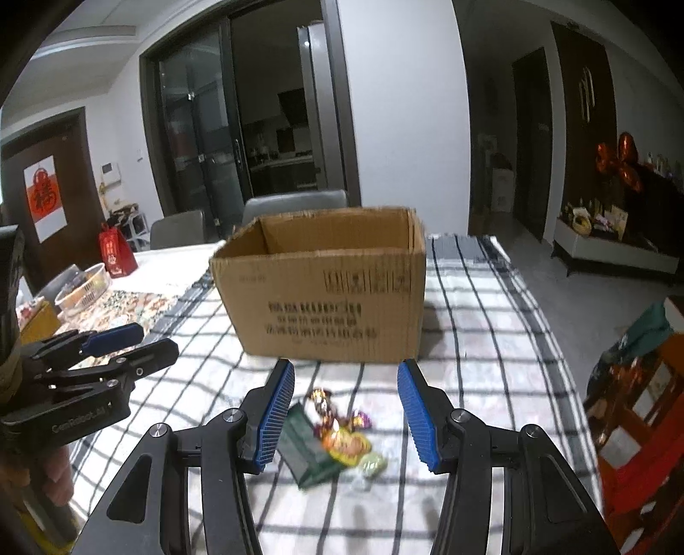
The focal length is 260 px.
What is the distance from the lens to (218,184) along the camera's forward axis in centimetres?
158.3

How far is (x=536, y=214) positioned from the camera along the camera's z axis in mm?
2189

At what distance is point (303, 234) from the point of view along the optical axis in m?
0.38

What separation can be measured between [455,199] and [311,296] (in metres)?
1.26

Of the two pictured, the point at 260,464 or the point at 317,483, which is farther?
the point at 317,483

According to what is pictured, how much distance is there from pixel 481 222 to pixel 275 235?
9.113ft

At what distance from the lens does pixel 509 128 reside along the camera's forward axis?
2324 mm

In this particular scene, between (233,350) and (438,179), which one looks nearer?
(233,350)

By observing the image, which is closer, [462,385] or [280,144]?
[462,385]

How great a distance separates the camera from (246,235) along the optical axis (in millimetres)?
347

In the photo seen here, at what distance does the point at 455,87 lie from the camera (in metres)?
0.90

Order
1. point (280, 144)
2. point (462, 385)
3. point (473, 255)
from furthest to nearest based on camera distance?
point (280, 144)
point (473, 255)
point (462, 385)

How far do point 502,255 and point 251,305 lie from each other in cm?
51.0

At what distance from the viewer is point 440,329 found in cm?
35.2

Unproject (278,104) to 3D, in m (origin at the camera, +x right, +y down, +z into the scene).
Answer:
(-0.934, -2.614, 2.850)

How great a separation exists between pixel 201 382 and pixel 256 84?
4008 millimetres

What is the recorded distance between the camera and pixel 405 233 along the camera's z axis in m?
0.36

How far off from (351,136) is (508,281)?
1117 millimetres

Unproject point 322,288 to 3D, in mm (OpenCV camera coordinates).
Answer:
(-22, -6, 256)

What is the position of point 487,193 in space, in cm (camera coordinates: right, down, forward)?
(187.3, -132.9, 293.8)

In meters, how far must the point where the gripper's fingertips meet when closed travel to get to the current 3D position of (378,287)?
0.13

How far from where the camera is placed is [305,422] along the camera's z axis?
24.5 cm

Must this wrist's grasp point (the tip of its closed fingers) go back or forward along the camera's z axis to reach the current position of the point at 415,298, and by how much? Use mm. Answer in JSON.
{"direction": "forward", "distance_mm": 118}

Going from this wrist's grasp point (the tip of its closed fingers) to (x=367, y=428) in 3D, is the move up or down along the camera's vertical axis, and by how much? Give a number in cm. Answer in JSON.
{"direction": "down", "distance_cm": 10.1}

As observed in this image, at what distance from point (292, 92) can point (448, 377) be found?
381.3 cm

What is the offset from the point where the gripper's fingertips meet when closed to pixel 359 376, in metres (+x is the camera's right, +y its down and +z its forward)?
(0.015, 0.061, 0.173)

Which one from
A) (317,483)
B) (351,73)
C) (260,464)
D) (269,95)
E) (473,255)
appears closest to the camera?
(260,464)
